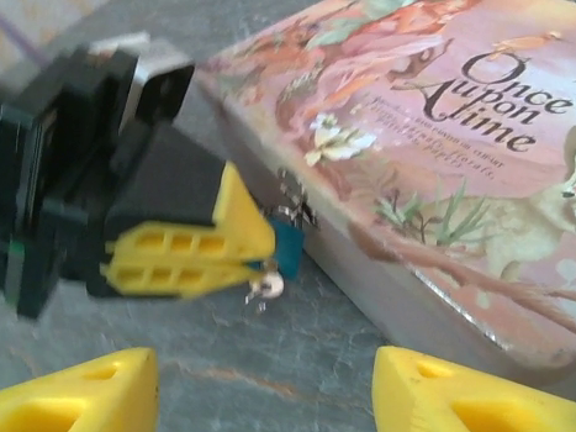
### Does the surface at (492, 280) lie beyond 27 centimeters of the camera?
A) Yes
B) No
B) No

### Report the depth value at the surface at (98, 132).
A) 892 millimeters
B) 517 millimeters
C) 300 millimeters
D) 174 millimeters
D) 174 millimeters

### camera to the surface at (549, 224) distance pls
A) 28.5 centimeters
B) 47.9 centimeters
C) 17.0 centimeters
C) 17.0 centimeters

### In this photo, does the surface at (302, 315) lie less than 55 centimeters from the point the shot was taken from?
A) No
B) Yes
B) Yes

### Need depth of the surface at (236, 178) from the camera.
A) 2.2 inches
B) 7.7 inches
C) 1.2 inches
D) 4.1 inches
B) 7.7 inches

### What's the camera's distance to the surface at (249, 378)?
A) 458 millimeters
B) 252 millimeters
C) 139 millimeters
B) 252 millimeters

